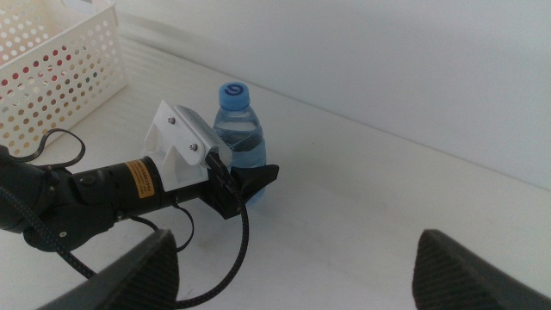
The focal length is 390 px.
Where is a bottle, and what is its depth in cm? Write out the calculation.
Position in the image: (238, 128)
Edge pixels: (222, 85), (251, 167)
Apparent size = √((251 − 222)² + (167 − 85)²) = 87 px
Real size ≈ 10.0 cm
Distance from the camera = focal length × real size ÷ apparent size = 390 × 10.0 ÷ 87 = 44.8 cm
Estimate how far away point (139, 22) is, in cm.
75.1
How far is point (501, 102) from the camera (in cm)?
49.5
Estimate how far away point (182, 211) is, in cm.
49.5
